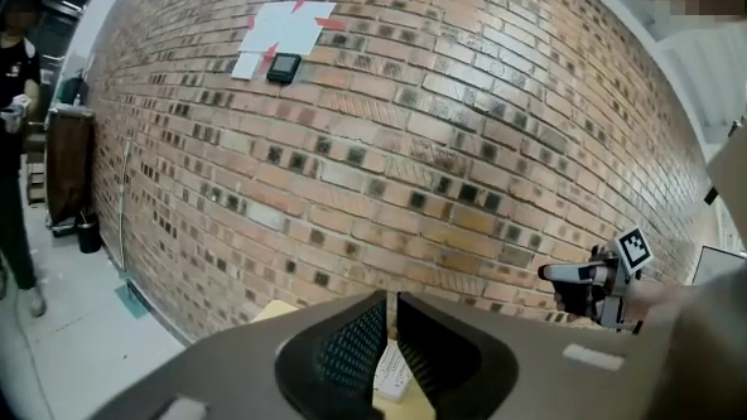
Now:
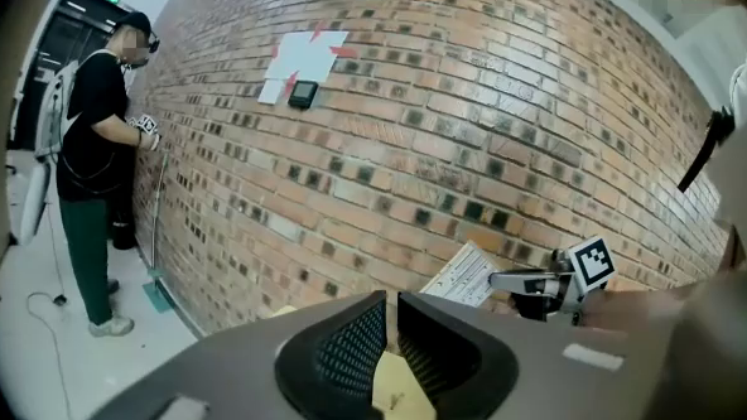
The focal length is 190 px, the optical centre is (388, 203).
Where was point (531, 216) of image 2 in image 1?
[521, 199]
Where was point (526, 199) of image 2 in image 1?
[517, 183]
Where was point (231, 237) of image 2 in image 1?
[205, 230]
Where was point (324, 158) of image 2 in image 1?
[310, 138]
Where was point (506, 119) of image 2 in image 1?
[500, 104]
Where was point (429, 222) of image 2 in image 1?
[424, 205]
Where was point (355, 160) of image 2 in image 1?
[344, 141]
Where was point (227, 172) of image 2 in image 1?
[197, 157]
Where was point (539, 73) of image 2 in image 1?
[531, 62]
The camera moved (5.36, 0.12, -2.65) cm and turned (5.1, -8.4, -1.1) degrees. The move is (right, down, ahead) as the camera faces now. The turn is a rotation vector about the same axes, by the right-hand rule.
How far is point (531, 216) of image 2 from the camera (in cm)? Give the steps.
Match in image 1: (521, 199)
Lens distortion: too large to triangulate
Estimated depth ≈ 43.9 cm
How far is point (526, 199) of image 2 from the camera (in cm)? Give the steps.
Match in image 1: (517, 183)
Lens distortion: too large to triangulate
Estimated depth ≈ 44.1 cm
